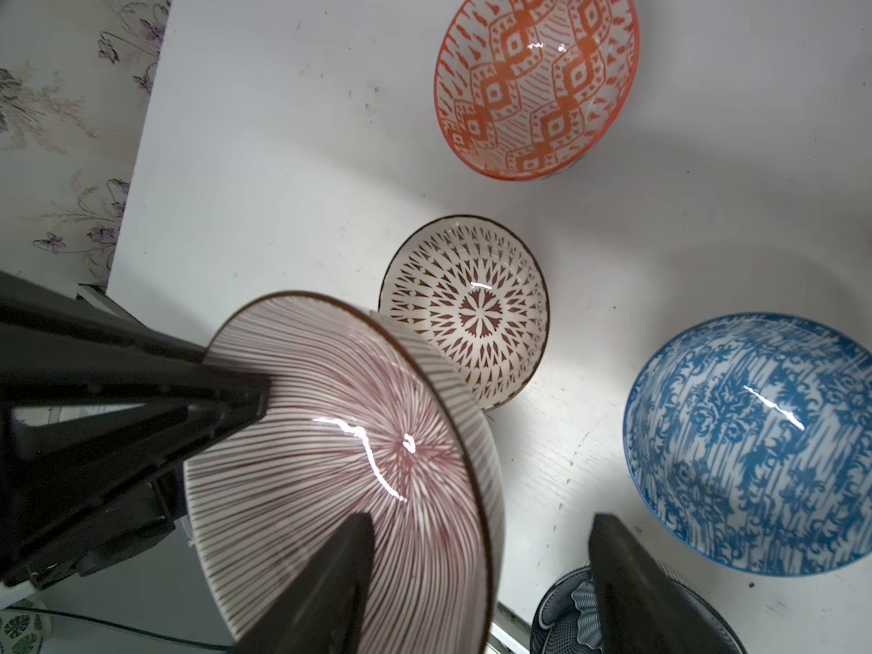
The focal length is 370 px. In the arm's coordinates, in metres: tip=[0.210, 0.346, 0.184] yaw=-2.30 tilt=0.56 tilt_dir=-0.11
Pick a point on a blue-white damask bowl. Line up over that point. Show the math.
Blue-white damask bowl: pixel (774, 453)
Spot straight below the gripper: (559, 399)
Offset right in the image ~ 0.122 m
Offset up in the image ~ -0.016 m
Image right, in the arm's axes = (cos(yaw), sin(yaw)) = (cos(-2.30), sin(-2.30)) = (-0.666, -0.746)
Image up, in the arm's axes = (-sin(yaw), cos(yaw)) = (0.746, -0.666)
Move = offset right * image right + offset up * image up = 0.122 * (-0.666, -0.746) + (-0.016) * (0.746, -0.666) = (-0.093, -0.080) m
Goal = tip + move = (0.210, 0.346) + (-0.093, -0.080) = (0.117, 0.266) m
Distance to move = sqrt((-0.093)**2 + (-0.080)**2) = 0.123 m
Already lined up (within 0.02 m)? 0.123 >= 0.02, so no
